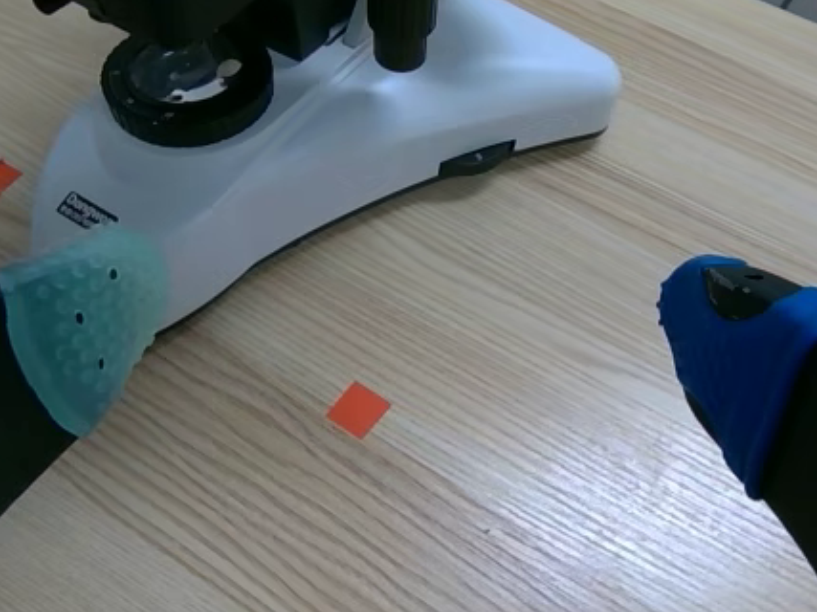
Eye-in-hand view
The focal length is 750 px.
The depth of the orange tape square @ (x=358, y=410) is 30.8 centimeters.
